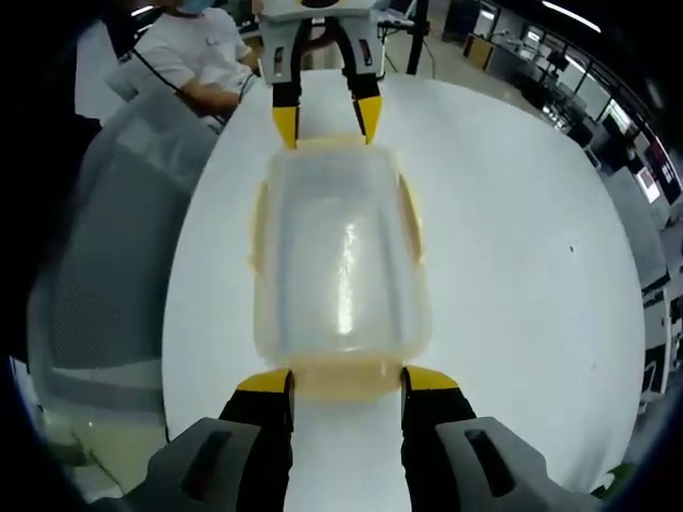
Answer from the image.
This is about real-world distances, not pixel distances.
* **est. distance the spot at (496, 144) to the spot at (311, 226):** 0.392 meters
* **line length the spot at (383, 447) to the spot at (399, 256):** 0.186 meters
* **depth of the spot at (205, 293):** 0.208 meters
* **true distance the spot at (205, 293) to the spot at (521, 321):** 0.359 meters
* **the spot at (399, 256) range from camera:** 0.206 meters
* **range to the spot at (311, 226):** 0.218 meters
